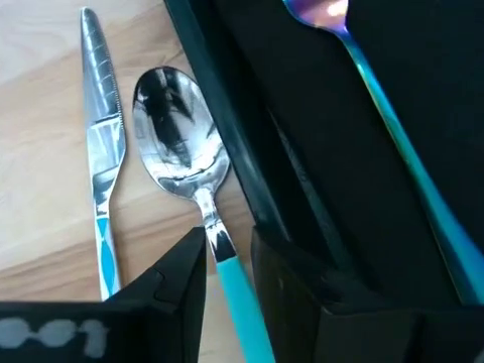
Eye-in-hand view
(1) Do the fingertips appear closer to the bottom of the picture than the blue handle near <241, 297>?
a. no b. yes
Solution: a.
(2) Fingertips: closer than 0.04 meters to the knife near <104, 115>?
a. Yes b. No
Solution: b.
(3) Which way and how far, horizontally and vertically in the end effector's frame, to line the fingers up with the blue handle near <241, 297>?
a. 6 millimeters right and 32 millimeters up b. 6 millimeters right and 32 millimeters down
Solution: b.
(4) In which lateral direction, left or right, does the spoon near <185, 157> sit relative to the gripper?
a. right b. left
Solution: b.
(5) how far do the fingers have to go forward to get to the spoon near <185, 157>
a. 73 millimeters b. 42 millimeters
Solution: b.
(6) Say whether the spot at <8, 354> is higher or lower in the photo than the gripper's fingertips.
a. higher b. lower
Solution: b.
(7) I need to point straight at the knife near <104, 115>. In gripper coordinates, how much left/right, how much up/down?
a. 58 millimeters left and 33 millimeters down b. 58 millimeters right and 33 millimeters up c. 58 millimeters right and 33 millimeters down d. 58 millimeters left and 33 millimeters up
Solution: d.
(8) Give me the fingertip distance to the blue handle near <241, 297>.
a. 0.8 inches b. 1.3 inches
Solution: b.
